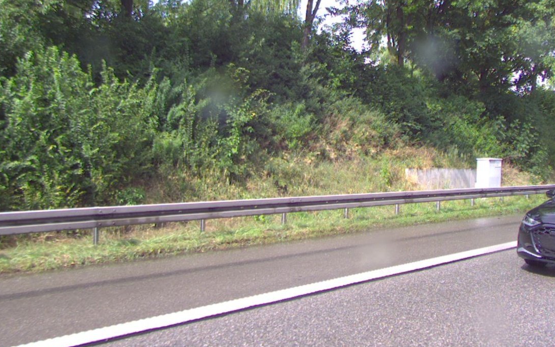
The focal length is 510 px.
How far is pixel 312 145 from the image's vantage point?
57.4 feet

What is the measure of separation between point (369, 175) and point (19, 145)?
36.7 ft

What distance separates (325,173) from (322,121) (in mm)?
3334

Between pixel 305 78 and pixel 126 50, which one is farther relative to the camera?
pixel 305 78

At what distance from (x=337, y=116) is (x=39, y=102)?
11.8 m

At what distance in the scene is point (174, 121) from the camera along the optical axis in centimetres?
1354

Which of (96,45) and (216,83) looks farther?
(216,83)

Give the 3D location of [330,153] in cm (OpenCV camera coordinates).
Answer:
(184, -68, 1759)

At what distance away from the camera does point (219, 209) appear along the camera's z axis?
931 centimetres

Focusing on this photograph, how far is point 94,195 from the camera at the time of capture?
10845 mm

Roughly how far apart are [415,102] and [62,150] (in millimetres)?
16464

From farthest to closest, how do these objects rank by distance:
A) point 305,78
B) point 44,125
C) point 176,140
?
point 305,78, point 176,140, point 44,125

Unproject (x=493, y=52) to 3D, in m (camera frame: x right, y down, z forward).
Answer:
(9.84, -5.31, 23.03)

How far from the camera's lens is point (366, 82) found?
21.9m

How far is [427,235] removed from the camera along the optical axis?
1035 centimetres

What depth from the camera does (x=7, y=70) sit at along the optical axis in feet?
37.7

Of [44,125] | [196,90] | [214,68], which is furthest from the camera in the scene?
[214,68]

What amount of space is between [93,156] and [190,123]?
3717mm

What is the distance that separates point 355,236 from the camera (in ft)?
36.1

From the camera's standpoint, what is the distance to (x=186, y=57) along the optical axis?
15.1 m

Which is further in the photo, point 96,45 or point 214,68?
point 214,68

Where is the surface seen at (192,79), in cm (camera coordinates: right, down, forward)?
(-241, -255, 1424)

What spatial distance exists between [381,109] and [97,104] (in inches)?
546
